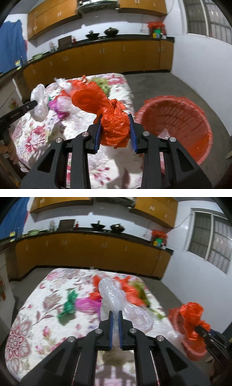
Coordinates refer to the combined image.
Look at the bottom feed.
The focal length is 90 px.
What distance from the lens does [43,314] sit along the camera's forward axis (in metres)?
0.195

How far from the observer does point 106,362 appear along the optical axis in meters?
0.145

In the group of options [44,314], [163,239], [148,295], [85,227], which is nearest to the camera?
[44,314]

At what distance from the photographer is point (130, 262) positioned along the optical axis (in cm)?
167.8

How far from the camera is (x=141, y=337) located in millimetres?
67

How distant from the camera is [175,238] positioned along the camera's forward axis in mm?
1474

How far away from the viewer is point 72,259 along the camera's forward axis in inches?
56.56

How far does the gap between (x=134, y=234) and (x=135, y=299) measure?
2.138 meters

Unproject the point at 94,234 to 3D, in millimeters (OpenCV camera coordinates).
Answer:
(-359, -989, 1258)

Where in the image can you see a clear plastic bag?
(116, 297)

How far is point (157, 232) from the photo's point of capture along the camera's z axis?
1660 mm

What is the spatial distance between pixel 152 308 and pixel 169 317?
0.104m

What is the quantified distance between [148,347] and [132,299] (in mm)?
199

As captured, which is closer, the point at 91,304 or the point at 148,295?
the point at 91,304

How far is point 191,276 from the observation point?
3.891ft

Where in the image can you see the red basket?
(192,348)

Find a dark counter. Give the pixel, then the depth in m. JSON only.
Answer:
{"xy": [87, 231], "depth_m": 1.212}

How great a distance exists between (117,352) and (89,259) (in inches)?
63.04

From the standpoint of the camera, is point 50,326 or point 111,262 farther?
point 111,262

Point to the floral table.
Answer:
(29, 327)

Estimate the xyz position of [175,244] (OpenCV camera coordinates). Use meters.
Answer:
(1.393, -1.091, 1.499)
